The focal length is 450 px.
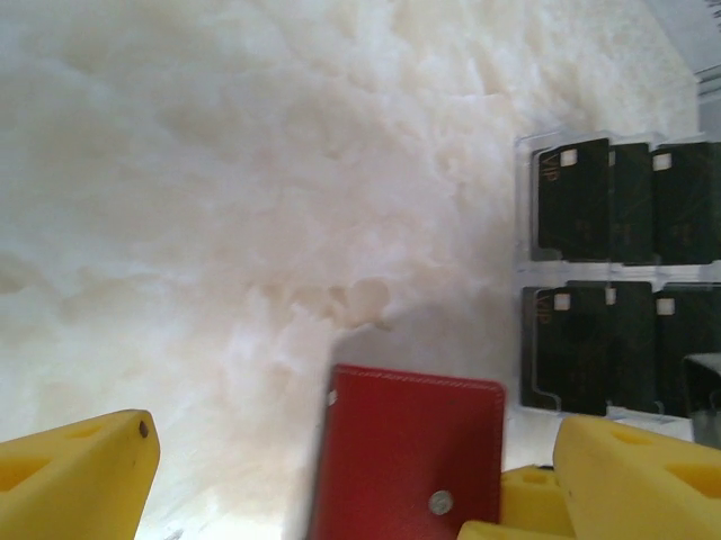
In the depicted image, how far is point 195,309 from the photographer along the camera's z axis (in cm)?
17.6

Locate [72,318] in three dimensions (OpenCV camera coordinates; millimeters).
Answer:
(-96, 15, 150)

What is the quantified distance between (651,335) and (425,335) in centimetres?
16.1

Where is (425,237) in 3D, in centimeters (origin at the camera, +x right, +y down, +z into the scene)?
(4.3, -2.1, 26.2)

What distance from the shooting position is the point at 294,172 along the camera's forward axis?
0.208 metres

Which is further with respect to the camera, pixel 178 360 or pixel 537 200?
pixel 537 200

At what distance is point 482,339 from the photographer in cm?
29.2

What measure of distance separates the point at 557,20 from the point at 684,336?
280 mm

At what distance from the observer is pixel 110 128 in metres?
0.160

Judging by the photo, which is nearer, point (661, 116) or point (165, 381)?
point (165, 381)

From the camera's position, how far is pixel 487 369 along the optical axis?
0.965 ft

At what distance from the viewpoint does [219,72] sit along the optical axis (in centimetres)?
18.7

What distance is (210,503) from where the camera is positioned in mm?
176

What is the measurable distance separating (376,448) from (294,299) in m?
0.076

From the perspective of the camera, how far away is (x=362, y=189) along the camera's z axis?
233 mm

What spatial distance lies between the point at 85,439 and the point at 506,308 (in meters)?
0.281

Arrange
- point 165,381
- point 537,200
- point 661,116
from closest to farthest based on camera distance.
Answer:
point 165,381
point 537,200
point 661,116

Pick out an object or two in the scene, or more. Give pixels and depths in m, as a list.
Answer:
- wallet (411, 451): 0.191 m
